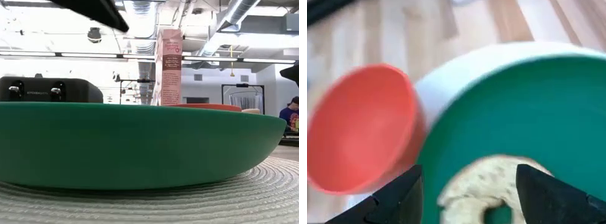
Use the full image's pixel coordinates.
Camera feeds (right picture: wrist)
The green plate @ [597, 124] sits 17.2 cm from the gripper's fingertips.
In the tool frame, the toasted bagel @ [495, 214] is offset from the fingertips by 3.2 cm right, 8.7 cm down and 8.4 cm forward.
